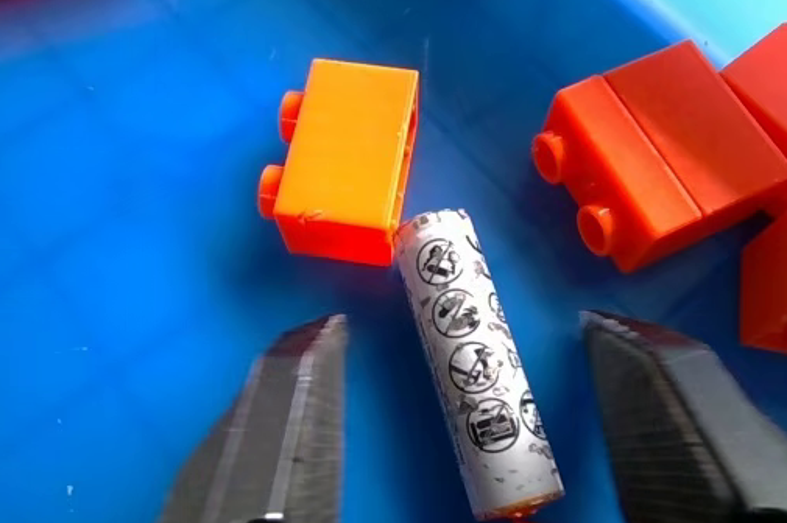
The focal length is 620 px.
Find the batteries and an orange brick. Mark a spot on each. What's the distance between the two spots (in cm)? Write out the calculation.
Batteries: pixel (477, 369), depth: about 9.2 cm
Orange brick: pixel (349, 157), depth: about 10.0 cm
Offset in the image plane: about 3.9 cm
Depth offset = 10.0 - 9.2 = 0.8 cm
Straight-line distance = sqrt(offset in the image plane^2 + depth offset^2) = sqrt(3.9^2 + 0.8^2) = 4.0 cm
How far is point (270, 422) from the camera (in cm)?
6.9
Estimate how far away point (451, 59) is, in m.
0.127
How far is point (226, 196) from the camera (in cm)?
11.6
